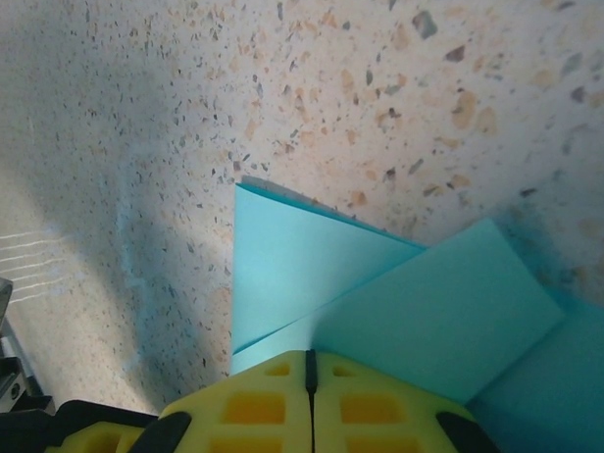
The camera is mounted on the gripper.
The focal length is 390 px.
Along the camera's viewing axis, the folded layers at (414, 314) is 3in out.
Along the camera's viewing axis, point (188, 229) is 5in out.
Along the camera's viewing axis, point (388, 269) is 3in out.
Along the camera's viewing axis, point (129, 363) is 8in out.
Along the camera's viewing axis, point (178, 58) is 5in out.
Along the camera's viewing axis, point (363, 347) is 3in out.
